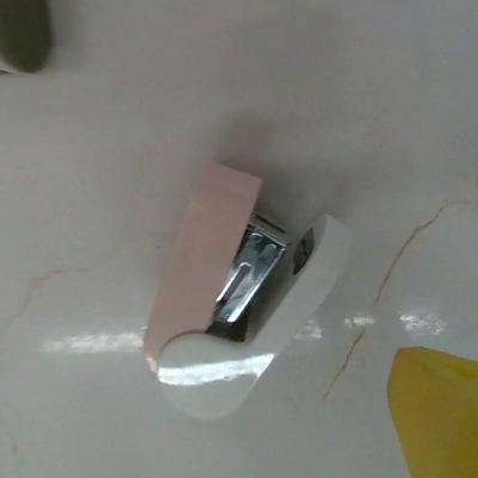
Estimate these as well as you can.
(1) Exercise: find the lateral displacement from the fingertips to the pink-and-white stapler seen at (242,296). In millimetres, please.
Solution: right 15 millimetres
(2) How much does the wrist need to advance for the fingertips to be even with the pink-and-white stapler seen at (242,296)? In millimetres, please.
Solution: 32 millimetres
